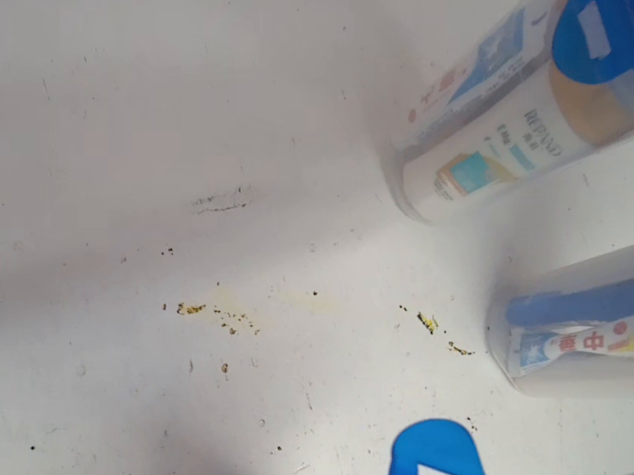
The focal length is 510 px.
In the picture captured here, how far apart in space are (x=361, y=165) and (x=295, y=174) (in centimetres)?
4.5

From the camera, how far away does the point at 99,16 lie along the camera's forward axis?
0.892 feet

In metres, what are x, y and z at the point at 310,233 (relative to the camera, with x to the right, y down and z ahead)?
(-0.005, 0.000, 0.300)

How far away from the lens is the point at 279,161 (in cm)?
30.2

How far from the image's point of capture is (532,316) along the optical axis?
33.1cm

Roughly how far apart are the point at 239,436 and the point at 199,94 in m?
0.17

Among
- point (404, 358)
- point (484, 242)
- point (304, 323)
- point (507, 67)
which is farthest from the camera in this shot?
point (484, 242)

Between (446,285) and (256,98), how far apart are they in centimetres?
15.6

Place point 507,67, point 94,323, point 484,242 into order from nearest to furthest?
point 94,323
point 507,67
point 484,242

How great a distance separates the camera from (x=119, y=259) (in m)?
0.24

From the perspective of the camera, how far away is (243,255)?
27.6 centimetres

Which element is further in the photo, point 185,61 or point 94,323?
point 185,61

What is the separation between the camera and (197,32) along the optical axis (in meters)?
0.30

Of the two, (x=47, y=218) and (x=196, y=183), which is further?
(x=196, y=183)

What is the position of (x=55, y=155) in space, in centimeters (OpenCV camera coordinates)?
(-12.7, -3.7, 24.1)

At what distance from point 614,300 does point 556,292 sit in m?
0.04

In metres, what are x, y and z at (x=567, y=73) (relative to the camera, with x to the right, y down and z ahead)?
(0.092, -0.056, 0.234)

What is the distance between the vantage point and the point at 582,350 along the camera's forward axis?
0.30 metres

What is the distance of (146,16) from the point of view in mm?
285

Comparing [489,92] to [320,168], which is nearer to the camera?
[489,92]

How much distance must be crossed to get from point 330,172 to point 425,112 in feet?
0.18

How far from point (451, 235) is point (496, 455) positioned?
5.20 inches

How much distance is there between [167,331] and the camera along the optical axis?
24.4cm
